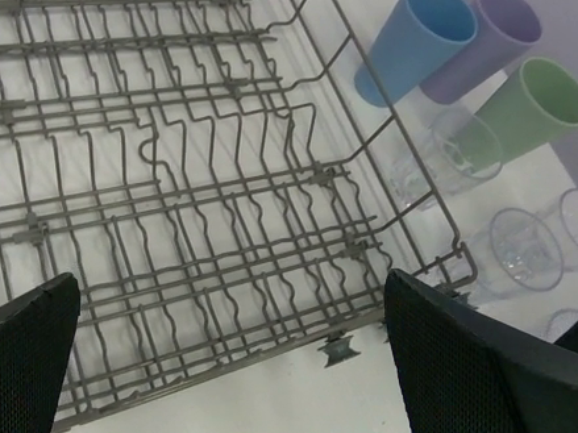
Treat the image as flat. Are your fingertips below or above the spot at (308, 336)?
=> above
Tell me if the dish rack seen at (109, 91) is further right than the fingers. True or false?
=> false
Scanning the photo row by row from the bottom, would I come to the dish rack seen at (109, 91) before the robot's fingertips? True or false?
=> false
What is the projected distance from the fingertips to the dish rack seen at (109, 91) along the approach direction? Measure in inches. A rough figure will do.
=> 13
